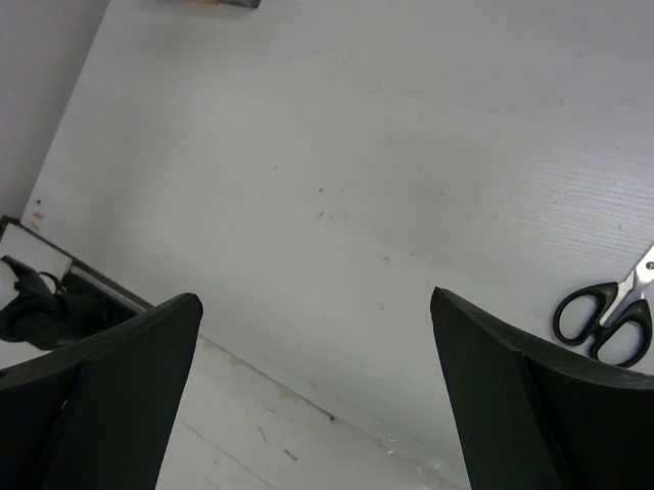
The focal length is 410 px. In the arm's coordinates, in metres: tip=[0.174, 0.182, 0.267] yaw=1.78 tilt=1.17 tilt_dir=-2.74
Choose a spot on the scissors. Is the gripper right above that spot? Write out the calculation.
Scissors: pixel (620, 303)
Where the gripper would land: (438, 331)
Offset right in the image ≈ 0.141 m
Offset up in the image ≈ 0.015 m
Image right, in the arm's axes = (cos(yaw), sin(yaw)) = (cos(1.78), sin(1.78)) = (-0.208, 0.978)
Image up, in the arm's axes = (-sin(yaw), cos(yaw)) = (-0.978, -0.208)
Move = offset right × image right + offset up × image up = 0.141 × (-0.208, 0.978) + 0.015 × (-0.978, -0.208) = (-0.044, 0.135) m
Target = tip + move = (0.174, 0.182) + (-0.044, 0.135) = (0.130, 0.317) m
Length of the move = √((-0.044)² + 0.135²) = 0.142 m
Lined up (within 0.02 m)? 0.142 ≥ 0.02, so no
